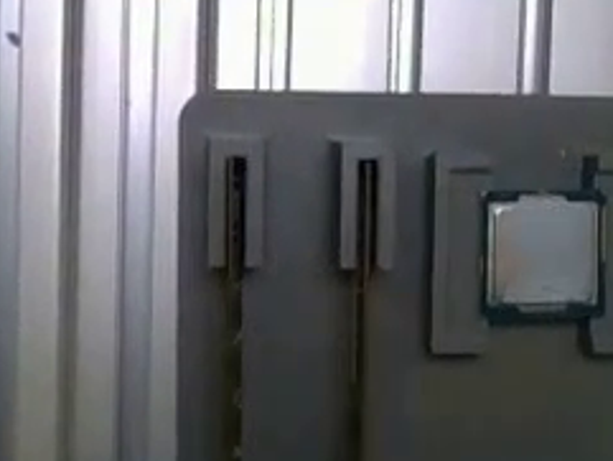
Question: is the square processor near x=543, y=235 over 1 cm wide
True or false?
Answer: True.

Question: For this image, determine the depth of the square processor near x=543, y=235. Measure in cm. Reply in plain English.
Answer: The camera is separated from the square processor near x=543, y=235 by 28.5 cm.

